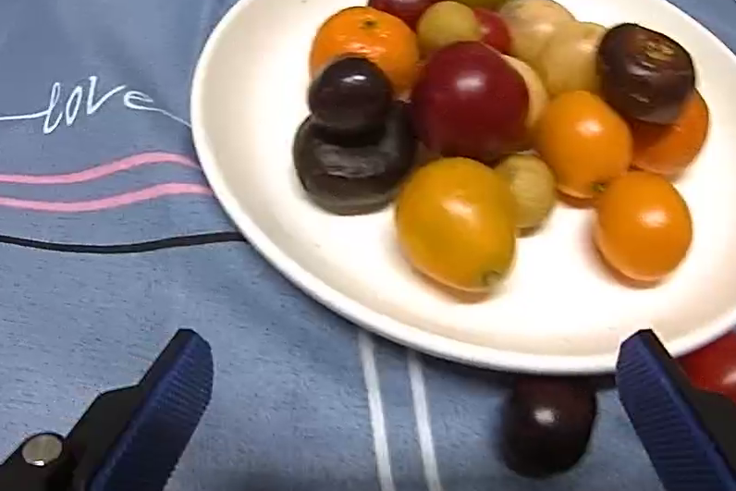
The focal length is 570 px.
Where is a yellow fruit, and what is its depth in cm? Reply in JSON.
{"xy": [456, 207], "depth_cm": 16.5}
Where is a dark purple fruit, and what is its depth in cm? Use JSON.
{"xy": [548, 421], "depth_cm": 14.0}
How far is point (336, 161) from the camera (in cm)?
18.8
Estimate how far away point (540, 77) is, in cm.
22.8
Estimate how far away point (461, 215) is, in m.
0.164
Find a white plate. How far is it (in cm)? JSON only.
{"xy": [558, 316], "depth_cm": 17.9}
